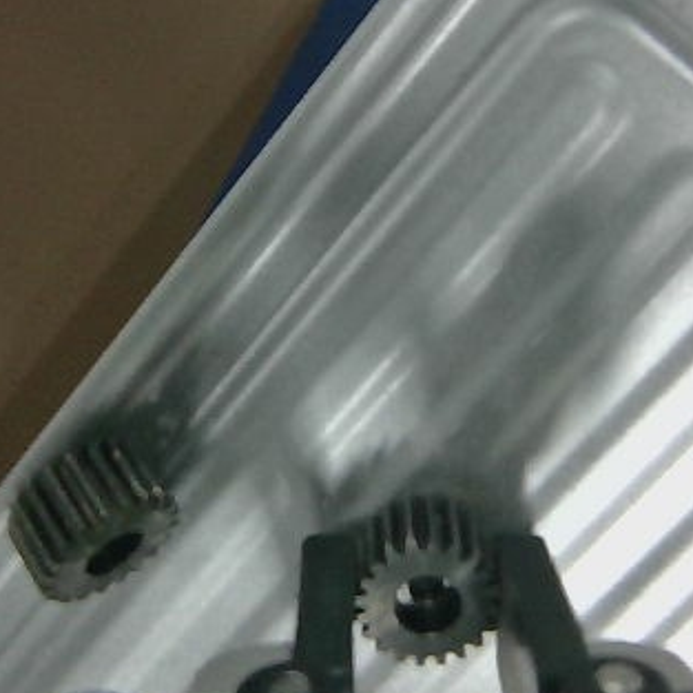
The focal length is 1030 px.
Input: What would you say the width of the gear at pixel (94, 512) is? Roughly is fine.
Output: About 2 cm.
